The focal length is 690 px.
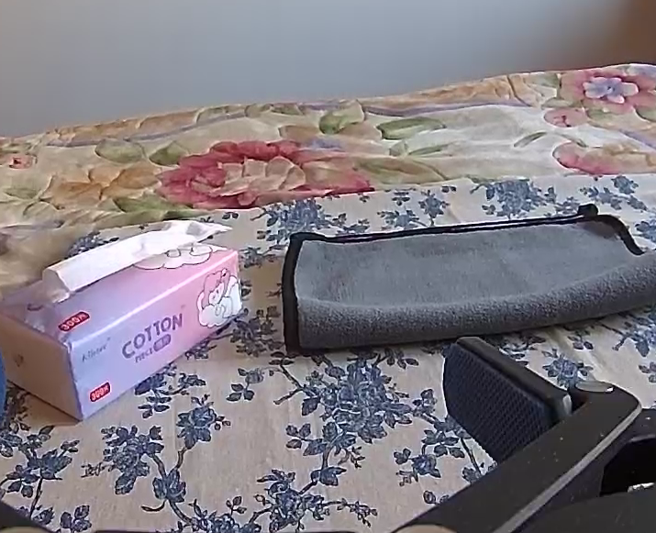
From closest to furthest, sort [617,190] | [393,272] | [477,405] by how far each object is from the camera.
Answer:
[477,405] → [393,272] → [617,190]

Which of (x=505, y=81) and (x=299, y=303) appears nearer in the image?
(x=299, y=303)

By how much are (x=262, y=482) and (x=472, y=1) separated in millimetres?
1704

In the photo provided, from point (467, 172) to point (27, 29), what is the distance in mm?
1373

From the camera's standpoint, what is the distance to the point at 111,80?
1735mm

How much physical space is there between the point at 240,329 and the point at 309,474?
6.31 inches

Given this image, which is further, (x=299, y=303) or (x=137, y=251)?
(x=299, y=303)

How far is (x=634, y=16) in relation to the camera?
1.82 meters

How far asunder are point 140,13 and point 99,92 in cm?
24.8

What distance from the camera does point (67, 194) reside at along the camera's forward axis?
815 millimetres

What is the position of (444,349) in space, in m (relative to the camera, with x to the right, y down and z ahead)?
(0.076, 0.054, 0.441)

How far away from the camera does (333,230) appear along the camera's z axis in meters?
0.65

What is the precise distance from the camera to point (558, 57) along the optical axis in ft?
6.08

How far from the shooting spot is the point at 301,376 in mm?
423

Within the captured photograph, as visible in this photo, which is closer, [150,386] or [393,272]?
[150,386]

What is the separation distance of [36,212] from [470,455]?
24.48 inches

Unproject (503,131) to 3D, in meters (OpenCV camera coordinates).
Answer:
(0.256, -0.188, 0.952)

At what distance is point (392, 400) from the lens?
0.40 metres

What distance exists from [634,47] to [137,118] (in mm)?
1538

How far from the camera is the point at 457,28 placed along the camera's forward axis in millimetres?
1787

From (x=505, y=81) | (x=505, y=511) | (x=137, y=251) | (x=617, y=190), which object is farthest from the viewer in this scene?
(x=505, y=81)

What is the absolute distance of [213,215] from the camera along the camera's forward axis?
26.97 inches

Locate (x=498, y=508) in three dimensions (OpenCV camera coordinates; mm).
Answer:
(19, 27, 72)
